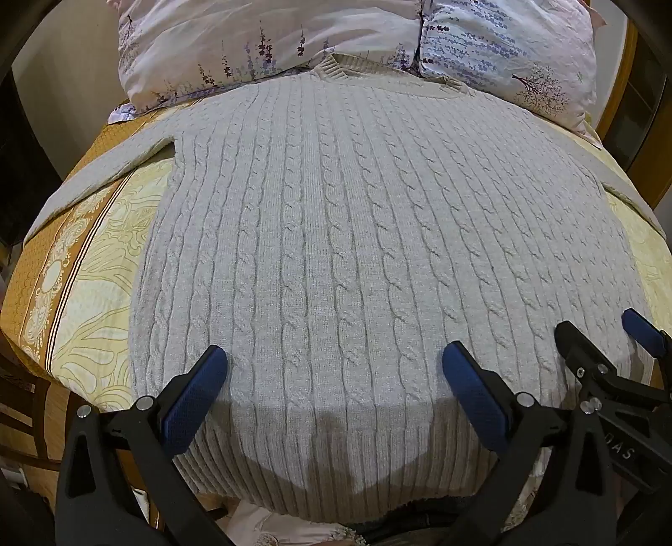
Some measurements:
Q1. How far from the camera would you say point [341, 211] is, in metres? Return JSON.
A1. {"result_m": 0.153}

Q2. Distance from camera: which is greater, point [203, 186] or point [431, 261]? Return JSON.
A2. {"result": "point [203, 186]"}

Q3. Which of point [258, 350] and point [226, 100] is the camera farther from? Return JSON.
A3. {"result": "point [226, 100]"}

Q4. Find the depth of point [350, 355]. Give it in metres. Return JSON.
A4. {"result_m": 0.111}

Q5. I want to know how far point [514, 392] is from the camera. Give it in metres. Return JSON.
A5. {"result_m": 0.095}

